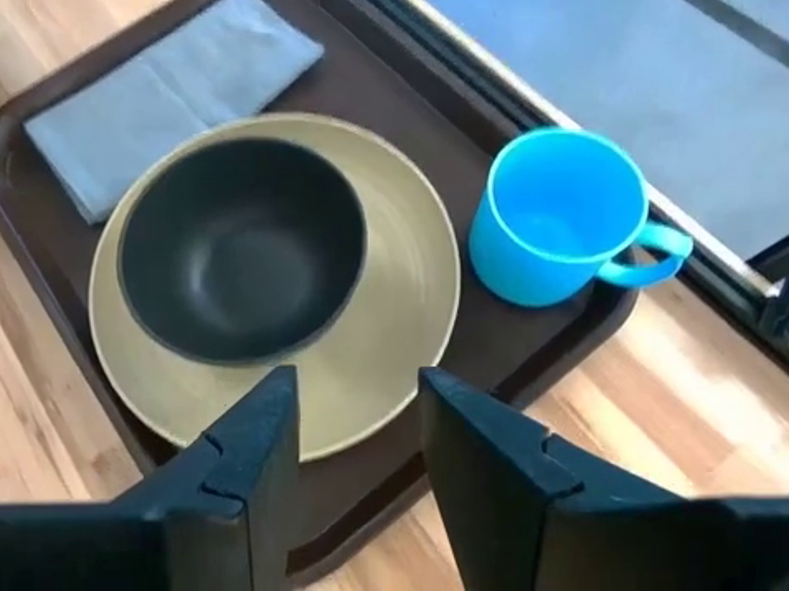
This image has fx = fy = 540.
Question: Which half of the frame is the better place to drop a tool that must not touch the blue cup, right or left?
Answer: left

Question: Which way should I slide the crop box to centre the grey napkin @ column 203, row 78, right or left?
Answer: left

